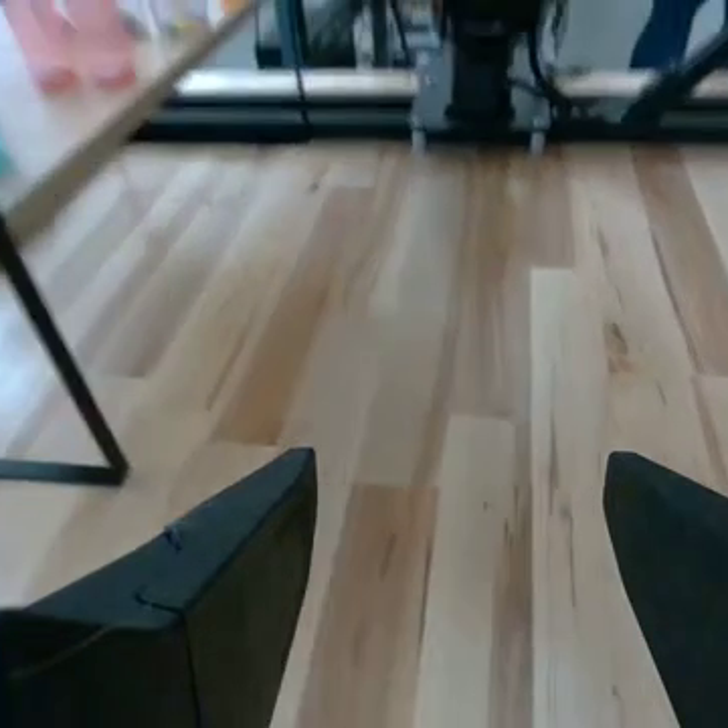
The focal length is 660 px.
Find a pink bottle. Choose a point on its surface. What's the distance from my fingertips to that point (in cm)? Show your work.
Where the fingertips would meet: pixel (475, 484), depth ≈ 11.0 cm
Pink bottle: pixel (102, 39), depth ≈ 34.2 cm
Forward = object depth - fingertip depth = 34.2 - 11.0 = 23.2 cm
Right of the fingertips ≈ -17.5 cm
Down from the fingertips ≈ -19.3 cm
Distance = sqrt(forward^2 + right^2 + down^2) = sqrt(23.2^2 + (-17.5)^2 + (-19.3)^2) = 34.9 cm
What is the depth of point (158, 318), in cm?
42.4
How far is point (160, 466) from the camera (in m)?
0.333
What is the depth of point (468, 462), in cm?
32.8
